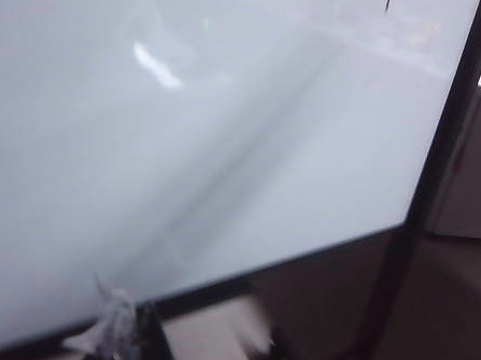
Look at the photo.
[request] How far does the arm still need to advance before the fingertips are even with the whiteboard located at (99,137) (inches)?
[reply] 14.2 in.
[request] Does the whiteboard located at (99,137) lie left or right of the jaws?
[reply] Left.
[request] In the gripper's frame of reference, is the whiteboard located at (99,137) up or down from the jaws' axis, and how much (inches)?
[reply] 6.7 in down.
